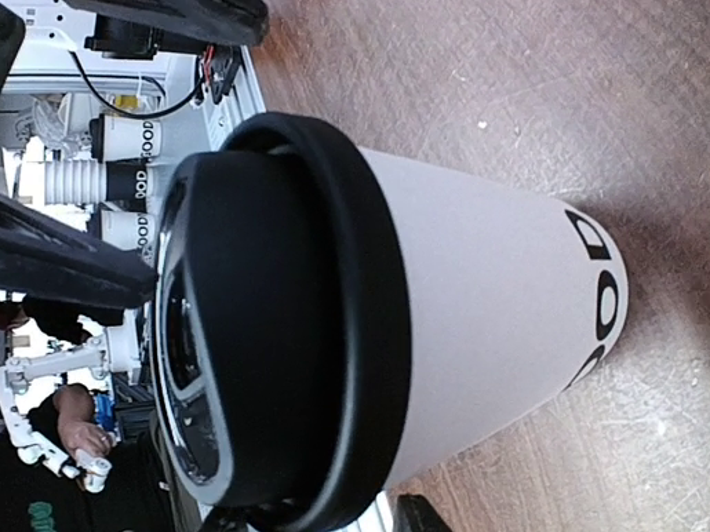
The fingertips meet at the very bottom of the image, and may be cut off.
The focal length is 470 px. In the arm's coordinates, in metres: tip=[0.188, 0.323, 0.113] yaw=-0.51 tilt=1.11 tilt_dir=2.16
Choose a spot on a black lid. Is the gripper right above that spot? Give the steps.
Black lid: pixel (283, 308)
Spot straight below the gripper: (578, 419)
Error right in the picture ≈ 0.024 m, ignoring height (the point only appears left of the landing spot because of the viewpoint)
Error up in the picture ≈ 0.049 m
Picture right, in the arm's axes = (cos(yaw), sin(yaw)) = (cos(-0.51), sin(-0.51)) = (0.873, -0.488)
Picture up, in the arm's axes = (-sin(yaw), cos(yaw)) = (0.488, 0.873)
Move = error right · picture right + error up · picture up = 0.024 · (0.873, -0.488) + 0.049 · (0.488, 0.873) = (0.045, 0.031) m
Target = tip + move = (0.188, 0.323) + (0.045, 0.031) = (0.233, 0.354) m
Distance to move = √(0.045² + 0.031²) = 0.055 m
Lined up (within 0.02 m)? 0.055 ≥ 0.02, so no
